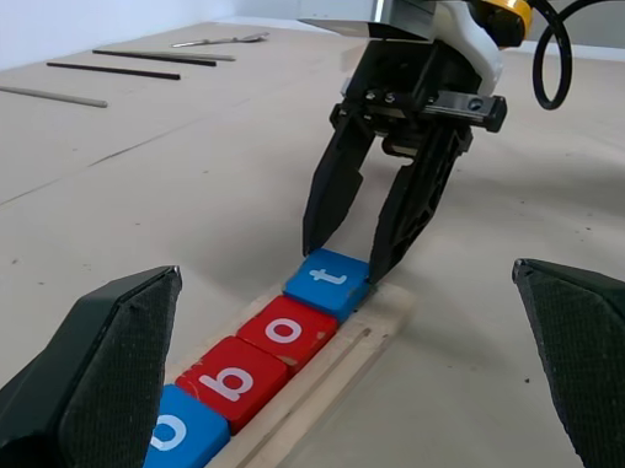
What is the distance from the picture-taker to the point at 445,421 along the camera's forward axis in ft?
0.539

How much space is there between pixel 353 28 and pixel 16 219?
0.243m

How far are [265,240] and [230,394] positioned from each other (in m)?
0.113

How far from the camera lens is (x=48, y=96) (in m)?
0.520

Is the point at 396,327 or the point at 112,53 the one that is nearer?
the point at 396,327

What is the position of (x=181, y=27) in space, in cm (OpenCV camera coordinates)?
(-23.7, -37.4, 88.6)

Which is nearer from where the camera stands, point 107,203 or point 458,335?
point 458,335

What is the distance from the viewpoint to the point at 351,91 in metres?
0.221

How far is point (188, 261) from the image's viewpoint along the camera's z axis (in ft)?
0.823

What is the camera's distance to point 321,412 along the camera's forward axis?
0.169 metres

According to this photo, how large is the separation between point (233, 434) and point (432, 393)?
7.3 centimetres

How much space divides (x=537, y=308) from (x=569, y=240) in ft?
0.611

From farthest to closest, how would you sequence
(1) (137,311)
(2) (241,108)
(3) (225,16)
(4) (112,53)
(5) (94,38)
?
1. (3) (225,16)
2. (5) (94,38)
3. (4) (112,53)
4. (2) (241,108)
5. (1) (137,311)

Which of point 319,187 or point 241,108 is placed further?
point 241,108

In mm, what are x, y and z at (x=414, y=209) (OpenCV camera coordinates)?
(43, -10, 207)

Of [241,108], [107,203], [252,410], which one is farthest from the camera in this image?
[241,108]

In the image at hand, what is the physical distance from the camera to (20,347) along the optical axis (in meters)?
0.203

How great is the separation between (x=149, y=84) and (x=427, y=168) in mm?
429

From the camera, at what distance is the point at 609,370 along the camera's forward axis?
0.231 feet

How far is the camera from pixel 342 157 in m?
0.233

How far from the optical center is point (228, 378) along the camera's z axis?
171 mm

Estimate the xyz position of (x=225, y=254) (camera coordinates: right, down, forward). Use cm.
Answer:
(-4.6, 1.1, 25.5)

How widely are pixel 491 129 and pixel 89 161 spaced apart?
0.967ft
